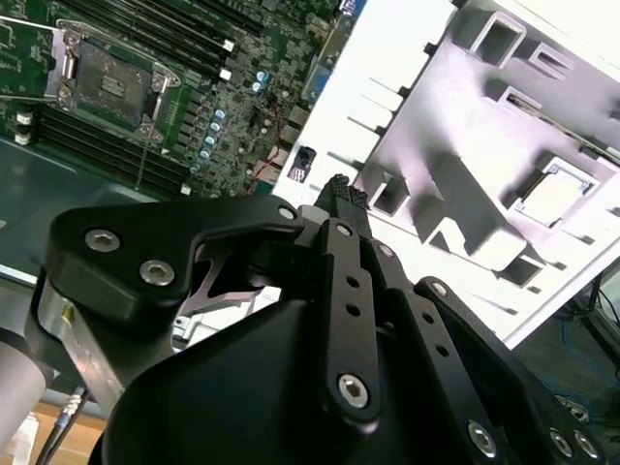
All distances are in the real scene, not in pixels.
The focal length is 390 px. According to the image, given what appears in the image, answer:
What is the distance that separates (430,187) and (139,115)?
0.281 m

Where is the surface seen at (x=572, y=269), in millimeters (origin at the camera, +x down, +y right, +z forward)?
(45, 303, 437)

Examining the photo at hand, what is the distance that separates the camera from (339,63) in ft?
0.568

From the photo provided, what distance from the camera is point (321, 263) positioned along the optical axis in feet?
0.330

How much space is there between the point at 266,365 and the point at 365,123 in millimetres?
319

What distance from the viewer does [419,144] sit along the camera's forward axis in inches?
14.20

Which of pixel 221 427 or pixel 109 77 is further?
pixel 109 77

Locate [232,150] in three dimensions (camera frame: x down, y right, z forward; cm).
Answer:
(-7.4, -7.0, 35.4)

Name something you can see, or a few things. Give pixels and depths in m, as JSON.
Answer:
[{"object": "socket", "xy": [109, 87], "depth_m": 0.326}]

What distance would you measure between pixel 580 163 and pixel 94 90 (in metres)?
0.448

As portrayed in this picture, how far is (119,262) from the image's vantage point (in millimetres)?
72

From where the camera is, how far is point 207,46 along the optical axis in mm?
306

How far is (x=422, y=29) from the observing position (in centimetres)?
31.3

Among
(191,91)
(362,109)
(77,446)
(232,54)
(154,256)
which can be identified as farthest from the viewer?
(77,446)

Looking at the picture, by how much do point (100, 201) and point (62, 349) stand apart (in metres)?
0.305

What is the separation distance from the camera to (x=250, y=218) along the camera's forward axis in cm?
10.4

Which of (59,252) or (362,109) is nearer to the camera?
(59,252)

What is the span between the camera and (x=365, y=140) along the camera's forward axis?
0.366 meters
